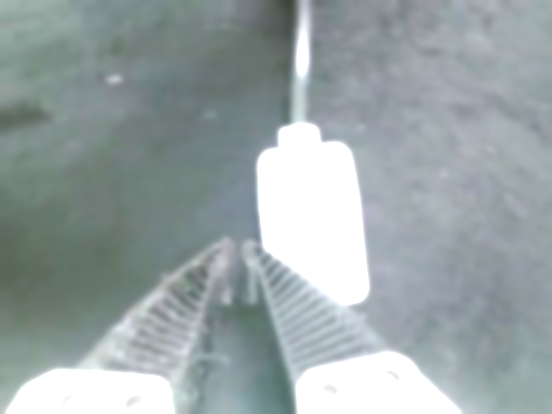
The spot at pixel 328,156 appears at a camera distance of 0.134 metres.
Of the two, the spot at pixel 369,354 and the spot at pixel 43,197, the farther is the spot at pixel 43,197.
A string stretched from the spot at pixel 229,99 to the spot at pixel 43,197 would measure 0.069 metres.
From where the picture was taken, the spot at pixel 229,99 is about 0.134 metres away.
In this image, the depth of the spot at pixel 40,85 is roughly 0.128 metres.
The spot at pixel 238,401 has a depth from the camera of 0.134 metres.
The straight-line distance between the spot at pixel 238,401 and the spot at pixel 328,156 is 0.089 metres.
